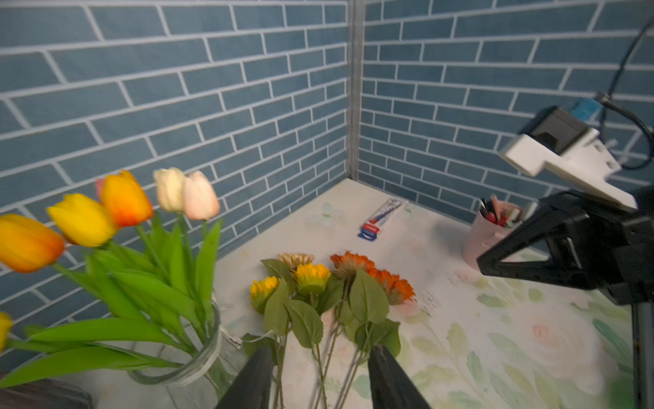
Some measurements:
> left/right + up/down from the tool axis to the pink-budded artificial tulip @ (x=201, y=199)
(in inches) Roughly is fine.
Shift 5 inches to the left and 0 inches up.
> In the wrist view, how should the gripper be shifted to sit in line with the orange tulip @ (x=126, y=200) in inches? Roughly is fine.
Correction is 7 inches to the left and 0 inches up.
